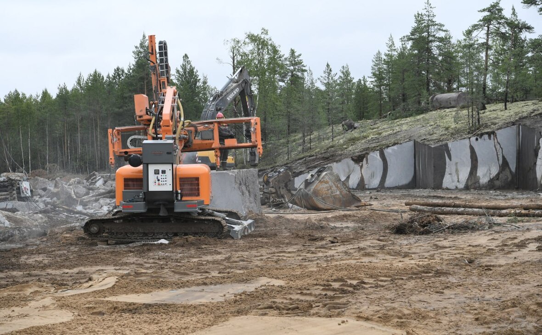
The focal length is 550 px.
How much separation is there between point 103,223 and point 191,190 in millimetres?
2016

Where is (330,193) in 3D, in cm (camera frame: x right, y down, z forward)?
(199, 88, 1823)

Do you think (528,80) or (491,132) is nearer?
(491,132)

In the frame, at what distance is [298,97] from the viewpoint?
39375 mm

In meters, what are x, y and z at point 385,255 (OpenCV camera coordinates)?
(1.78, 1.37, 8.51)

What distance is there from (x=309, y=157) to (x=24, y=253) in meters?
21.8

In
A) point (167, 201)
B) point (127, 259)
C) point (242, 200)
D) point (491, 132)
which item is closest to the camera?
point (127, 259)

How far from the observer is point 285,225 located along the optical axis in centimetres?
1411

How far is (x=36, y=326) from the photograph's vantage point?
4762mm

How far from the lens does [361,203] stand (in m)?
18.4

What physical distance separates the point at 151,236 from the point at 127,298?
18.8 feet

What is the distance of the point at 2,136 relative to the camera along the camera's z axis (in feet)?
180

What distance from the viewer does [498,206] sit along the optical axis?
13516 millimetres

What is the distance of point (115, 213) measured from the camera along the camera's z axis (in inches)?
465

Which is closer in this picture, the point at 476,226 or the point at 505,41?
the point at 476,226

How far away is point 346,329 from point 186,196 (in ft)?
23.2

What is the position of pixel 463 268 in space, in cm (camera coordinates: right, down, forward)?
(248, 130, 705)

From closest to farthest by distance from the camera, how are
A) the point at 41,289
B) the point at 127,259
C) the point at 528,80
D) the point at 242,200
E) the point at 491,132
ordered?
the point at 41,289 → the point at 127,259 → the point at 242,200 → the point at 491,132 → the point at 528,80

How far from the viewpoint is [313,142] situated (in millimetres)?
41312

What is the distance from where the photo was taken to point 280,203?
64.5ft

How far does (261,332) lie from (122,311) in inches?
63.6

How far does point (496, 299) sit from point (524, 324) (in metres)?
0.82

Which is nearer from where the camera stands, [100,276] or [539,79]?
[100,276]
